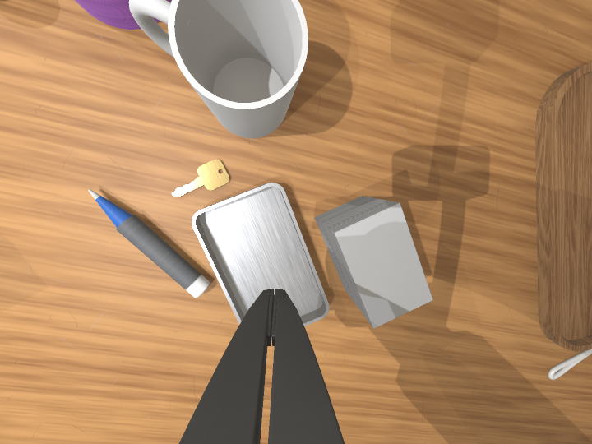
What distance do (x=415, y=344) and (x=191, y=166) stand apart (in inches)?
11.78

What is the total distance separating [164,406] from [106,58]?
1.061 feet

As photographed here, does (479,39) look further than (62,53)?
Yes

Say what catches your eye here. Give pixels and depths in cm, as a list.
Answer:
- tray (260, 252): 24.5 cm
- block (375, 257): 18.6 cm
- marker (154, 247): 21.7 cm
- key (205, 178): 22.7 cm
- mug (233, 54): 20.5 cm

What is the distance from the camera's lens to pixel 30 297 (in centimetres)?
22.8

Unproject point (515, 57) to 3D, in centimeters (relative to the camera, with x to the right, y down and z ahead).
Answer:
(21.1, -15.9, 24.8)

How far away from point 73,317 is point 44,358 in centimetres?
4.8

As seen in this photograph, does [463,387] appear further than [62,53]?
Yes

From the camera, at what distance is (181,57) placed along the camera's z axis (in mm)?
125

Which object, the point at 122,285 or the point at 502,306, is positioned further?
the point at 502,306

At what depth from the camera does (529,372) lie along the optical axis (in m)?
0.317

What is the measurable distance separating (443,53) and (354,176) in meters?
0.139

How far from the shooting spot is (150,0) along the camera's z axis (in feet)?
0.424

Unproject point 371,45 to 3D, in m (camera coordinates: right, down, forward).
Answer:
(0.067, -0.157, 0.229)

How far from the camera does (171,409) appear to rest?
26.4 cm

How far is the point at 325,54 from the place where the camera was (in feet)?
0.740

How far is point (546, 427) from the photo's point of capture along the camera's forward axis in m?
0.337

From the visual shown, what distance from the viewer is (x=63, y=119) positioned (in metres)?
0.208
